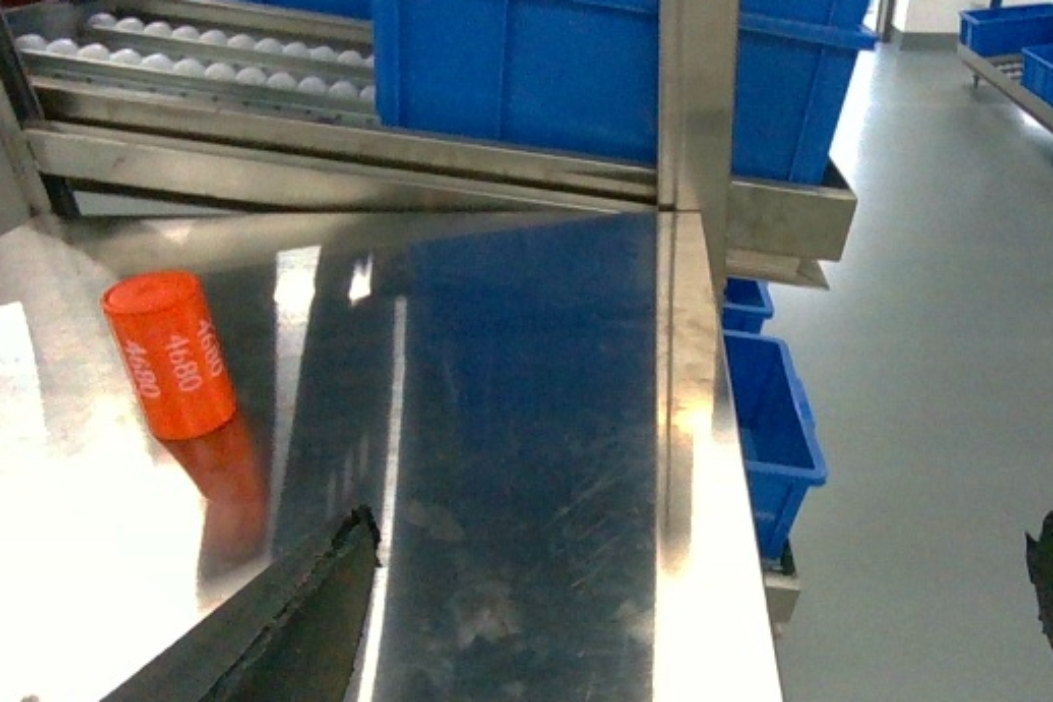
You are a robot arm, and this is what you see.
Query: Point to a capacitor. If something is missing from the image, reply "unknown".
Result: 171,357
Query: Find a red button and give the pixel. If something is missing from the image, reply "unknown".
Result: unknown
